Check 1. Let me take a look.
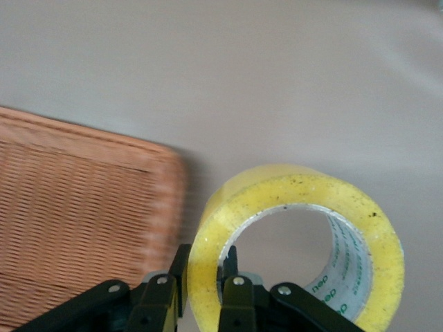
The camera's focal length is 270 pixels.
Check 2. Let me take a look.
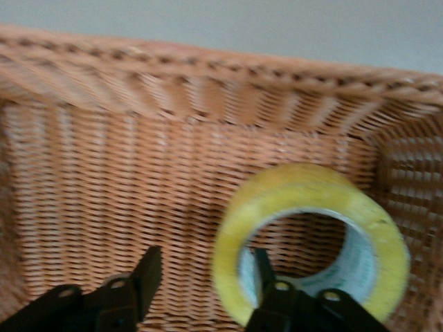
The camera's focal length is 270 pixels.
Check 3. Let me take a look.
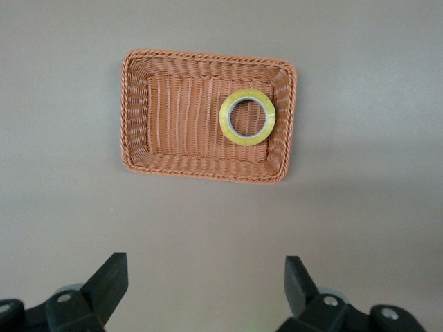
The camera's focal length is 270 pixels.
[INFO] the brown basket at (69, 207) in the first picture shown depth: 0.339 m
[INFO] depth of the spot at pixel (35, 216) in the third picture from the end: 0.337 m
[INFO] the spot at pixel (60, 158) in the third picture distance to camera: 0.615 m
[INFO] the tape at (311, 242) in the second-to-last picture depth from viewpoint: 0.211 m
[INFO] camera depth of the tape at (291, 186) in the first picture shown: 0.131 m
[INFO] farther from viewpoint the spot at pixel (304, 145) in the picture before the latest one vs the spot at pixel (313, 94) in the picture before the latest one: the spot at pixel (304, 145) in the picture before the latest one
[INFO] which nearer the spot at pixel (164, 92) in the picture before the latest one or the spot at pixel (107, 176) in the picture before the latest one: the spot at pixel (164, 92) in the picture before the latest one
